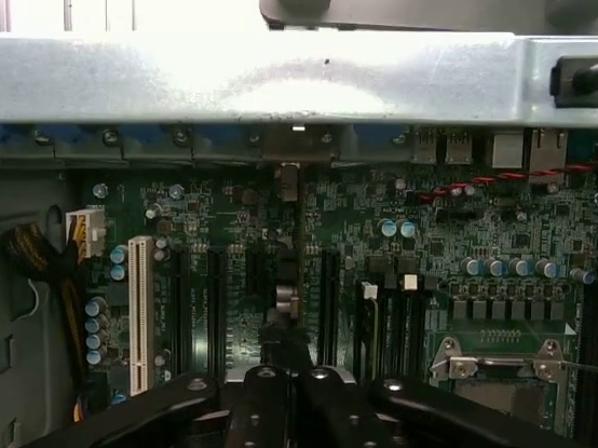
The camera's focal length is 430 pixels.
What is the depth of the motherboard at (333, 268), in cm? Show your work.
Physical size ≈ 26.5 cm
Endpoints: (104, 252), (587, 286)
Size in the image = √((587 - 104)² + (286 - 252)²) = 484 px
Distance from the camera = focal length · physical size / size in the image = 430 · 26.5 / 484 = 23.5 cm
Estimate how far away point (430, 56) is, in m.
0.078
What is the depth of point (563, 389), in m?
0.233
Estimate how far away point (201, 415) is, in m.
0.095
